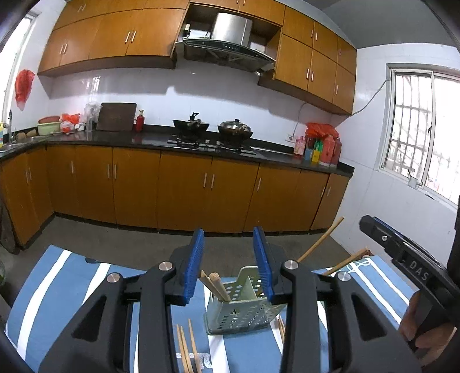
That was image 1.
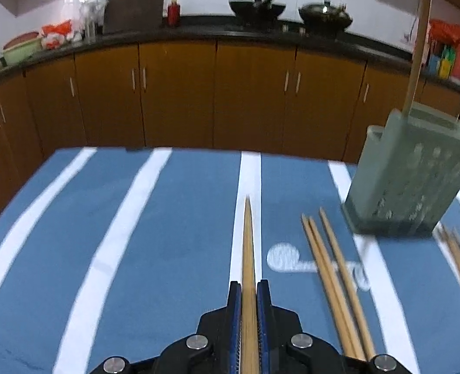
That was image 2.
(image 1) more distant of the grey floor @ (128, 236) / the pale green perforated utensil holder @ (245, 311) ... The grey floor.
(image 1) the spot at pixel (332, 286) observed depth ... 66 mm.
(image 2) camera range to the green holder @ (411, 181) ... 228 mm.
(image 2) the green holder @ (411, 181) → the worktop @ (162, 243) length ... 257 mm.
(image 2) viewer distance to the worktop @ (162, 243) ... 251 mm.
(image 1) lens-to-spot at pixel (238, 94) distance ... 1692 mm.
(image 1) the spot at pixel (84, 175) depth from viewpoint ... 1079 mm.
